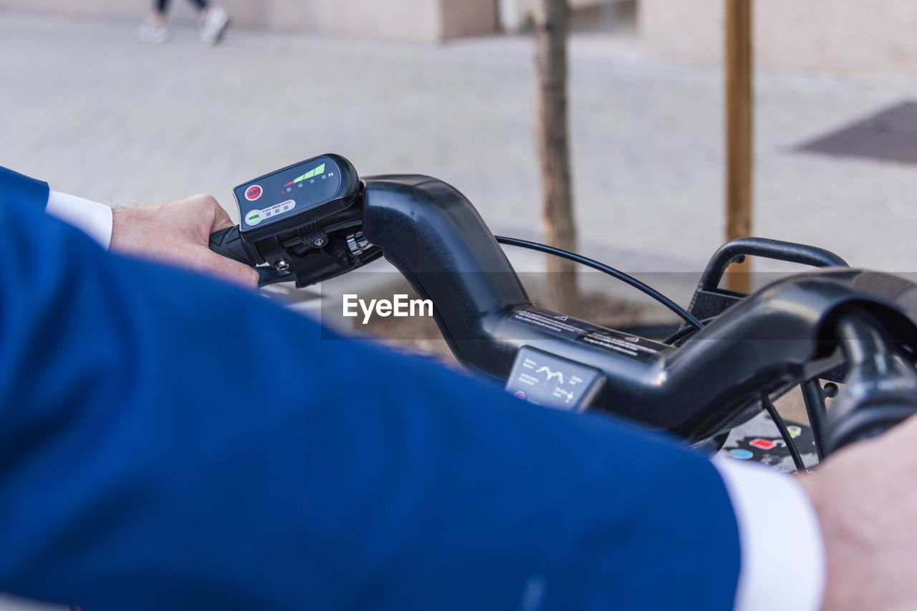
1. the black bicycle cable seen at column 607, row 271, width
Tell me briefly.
Close to 0.6 cm.
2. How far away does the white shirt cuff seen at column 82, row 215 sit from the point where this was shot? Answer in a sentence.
The white shirt cuff seen at column 82, row 215 sits about 98.0 cm away.
